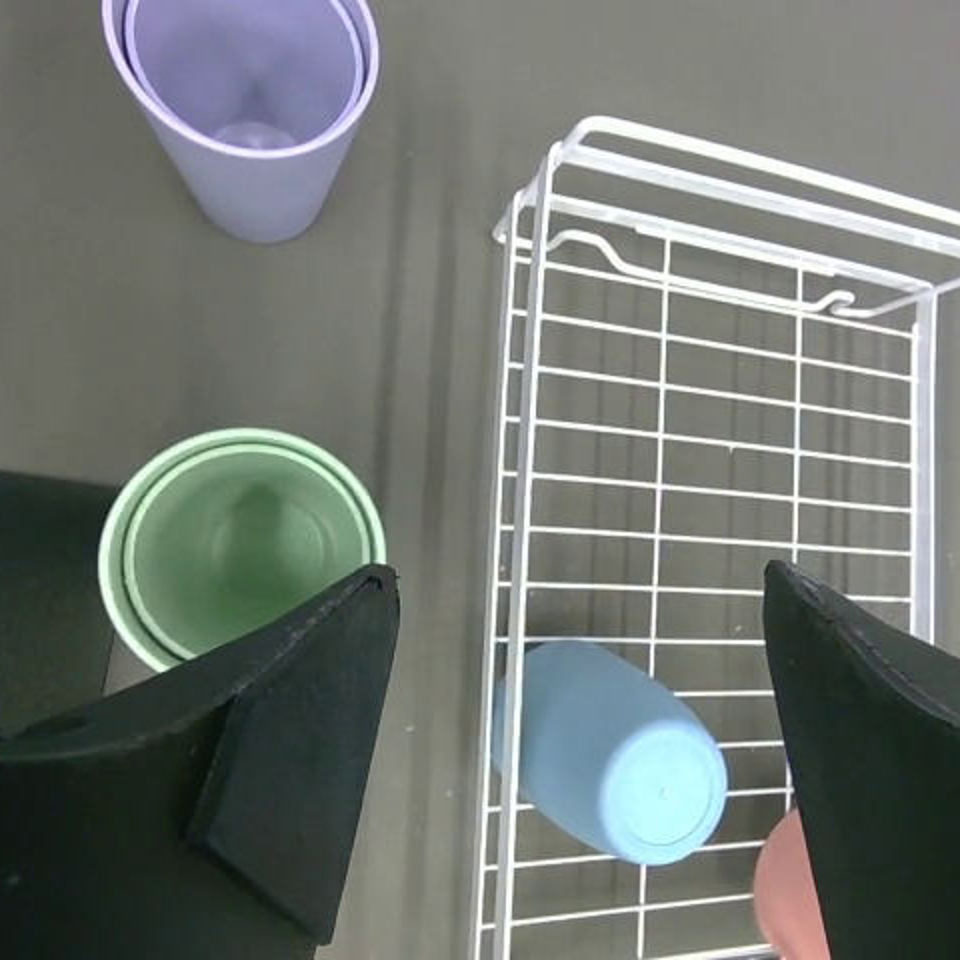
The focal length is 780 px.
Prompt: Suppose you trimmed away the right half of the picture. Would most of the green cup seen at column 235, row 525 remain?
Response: Yes

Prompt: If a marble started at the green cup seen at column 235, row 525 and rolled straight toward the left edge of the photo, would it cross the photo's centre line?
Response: No

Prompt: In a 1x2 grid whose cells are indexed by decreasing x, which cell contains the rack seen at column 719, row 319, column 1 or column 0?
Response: Column 0

